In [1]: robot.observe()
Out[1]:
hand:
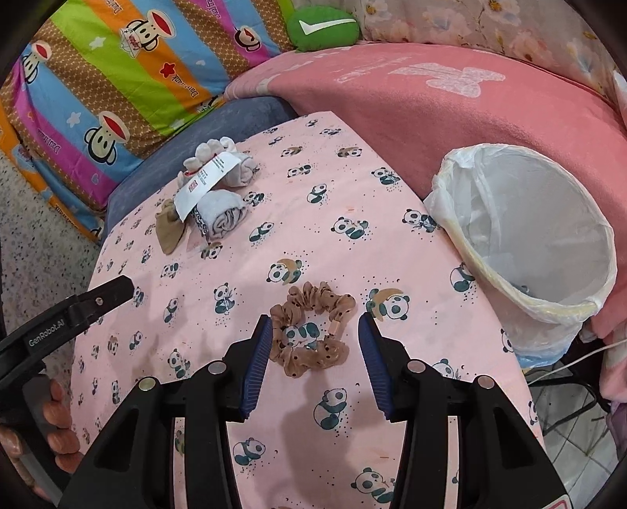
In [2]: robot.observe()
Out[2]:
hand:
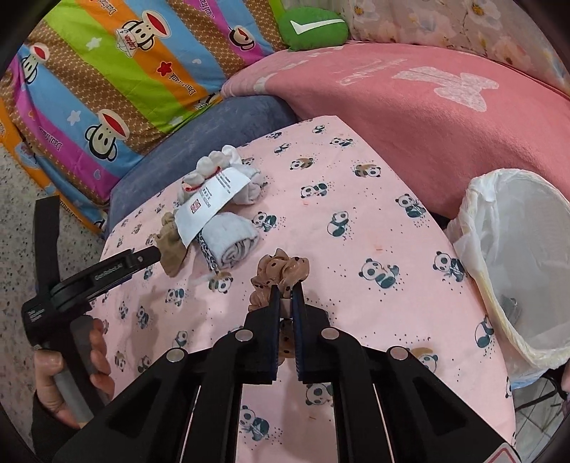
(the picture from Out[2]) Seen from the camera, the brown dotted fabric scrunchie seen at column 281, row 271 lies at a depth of 13.6 cm.
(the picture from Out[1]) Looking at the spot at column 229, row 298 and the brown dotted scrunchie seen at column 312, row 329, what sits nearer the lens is the brown dotted scrunchie seen at column 312, row 329.
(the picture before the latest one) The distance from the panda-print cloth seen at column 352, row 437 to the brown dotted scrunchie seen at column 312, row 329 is 9.1 cm.
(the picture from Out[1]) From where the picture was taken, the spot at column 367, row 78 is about 38.7 cm away.
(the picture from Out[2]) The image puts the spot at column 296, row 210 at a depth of 26.2 cm.
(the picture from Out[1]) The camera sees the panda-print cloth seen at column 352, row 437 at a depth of 13.5 cm.
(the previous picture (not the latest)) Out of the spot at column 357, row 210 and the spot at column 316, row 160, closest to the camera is the spot at column 357, row 210.
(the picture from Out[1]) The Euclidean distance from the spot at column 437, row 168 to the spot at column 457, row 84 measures 17.8 cm.
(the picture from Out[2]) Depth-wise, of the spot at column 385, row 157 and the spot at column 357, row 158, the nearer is the spot at column 357, row 158.
